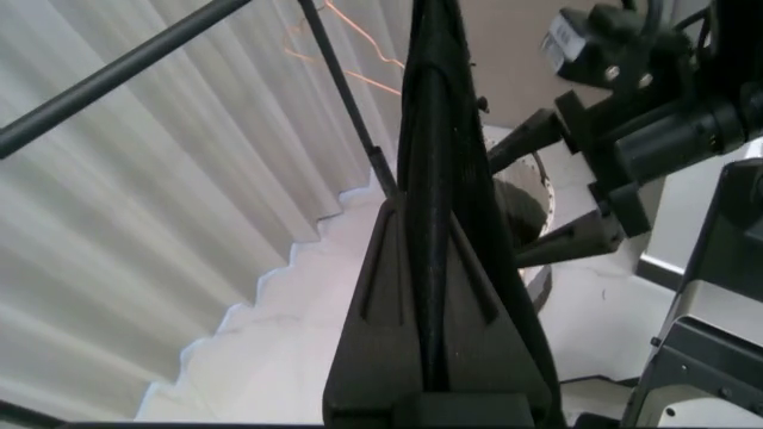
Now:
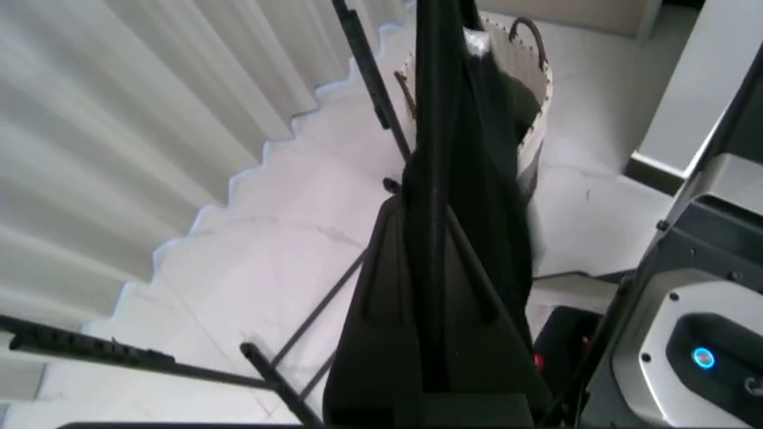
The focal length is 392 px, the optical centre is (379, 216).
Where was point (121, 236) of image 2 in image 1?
[153, 335]
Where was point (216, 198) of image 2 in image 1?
[244, 297]
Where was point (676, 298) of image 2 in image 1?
[673, 413]
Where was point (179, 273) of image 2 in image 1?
[204, 373]
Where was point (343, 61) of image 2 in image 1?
[365, 170]
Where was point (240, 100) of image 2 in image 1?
[272, 207]
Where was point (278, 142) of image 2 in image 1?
[304, 243]
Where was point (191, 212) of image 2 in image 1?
[220, 311]
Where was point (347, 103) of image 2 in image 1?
[368, 207]
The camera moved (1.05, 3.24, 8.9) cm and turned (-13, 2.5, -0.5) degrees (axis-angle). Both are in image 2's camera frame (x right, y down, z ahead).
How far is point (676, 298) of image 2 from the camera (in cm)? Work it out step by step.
In image 1: (673, 413)
Lens distortion: small
With the camera's turn undone = (673, 413) rotated by (13, -2.5, 0.5) degrees = (624, 310)
Disparity in x = 624 - 676 = -52 px
Pixels from centre = 624 - 379 = 245 px
Depth = (focal length * move right - pixels from centre * move ahead) / disparity = (392 * 1.05 - 245 * 8.9) / (-52) = (411.6 - 2180.5) / (-52) = -1768.9 / (-52) = 34.0 cm
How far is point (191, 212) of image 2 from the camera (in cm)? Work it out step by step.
In image 1: (220, 311)
Lens distortion: small
With the camera's turn undone = (220, 311) rotated by (13, -2.5, 0.5) degrees = (204, 220)
Disparity in x = 204 - 191 = 13 px
Pixels from centre = 204 - 379 = -175 px
Depth = (focal length * move right - pixels from centre * move ahead) / disparity = (392 * 1.05 - (-175) * 8.9) / 13 = (411.6 - (-1557.5)) / 13 = 1969.1 / 13 = 151.5 cm
